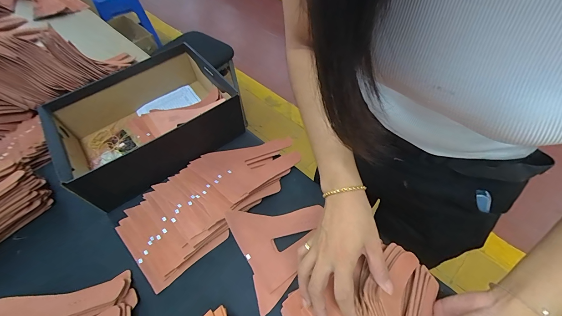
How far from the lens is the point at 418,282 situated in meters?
0.372

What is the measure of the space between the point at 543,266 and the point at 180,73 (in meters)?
0.752

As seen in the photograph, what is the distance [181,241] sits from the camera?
0.465 metres

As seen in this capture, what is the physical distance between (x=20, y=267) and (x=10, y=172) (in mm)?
172

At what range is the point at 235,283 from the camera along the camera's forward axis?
44.0cm

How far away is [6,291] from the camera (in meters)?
0.456

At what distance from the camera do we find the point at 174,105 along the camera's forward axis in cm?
68.5

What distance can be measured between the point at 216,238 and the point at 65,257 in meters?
0.287

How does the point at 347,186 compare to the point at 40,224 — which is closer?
the point at 347,186

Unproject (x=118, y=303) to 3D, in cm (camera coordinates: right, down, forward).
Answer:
(-24.1, 21.6, 40.8)

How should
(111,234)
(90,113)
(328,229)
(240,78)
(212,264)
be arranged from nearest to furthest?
(328,229) < (212,264) < (111,234) < (90,113) < (240,78)

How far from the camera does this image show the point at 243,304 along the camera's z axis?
0.420 metres

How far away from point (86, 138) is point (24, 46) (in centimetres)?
31.3

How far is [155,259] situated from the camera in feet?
1.528

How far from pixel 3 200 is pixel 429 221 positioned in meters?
0.727

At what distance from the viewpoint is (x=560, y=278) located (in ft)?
0.894

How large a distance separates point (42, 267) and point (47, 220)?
93mm

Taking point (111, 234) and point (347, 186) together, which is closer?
point (347, 186)

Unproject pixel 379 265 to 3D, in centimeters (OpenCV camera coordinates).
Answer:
(11.2, 12.3, 31.4)

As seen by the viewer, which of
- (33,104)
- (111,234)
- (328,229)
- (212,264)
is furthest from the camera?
(33,104)

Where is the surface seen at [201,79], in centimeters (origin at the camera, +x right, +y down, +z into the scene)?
(-22.1, -21.8, 76.7)

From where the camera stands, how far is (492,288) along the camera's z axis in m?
0.328

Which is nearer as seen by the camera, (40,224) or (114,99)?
(40,224)
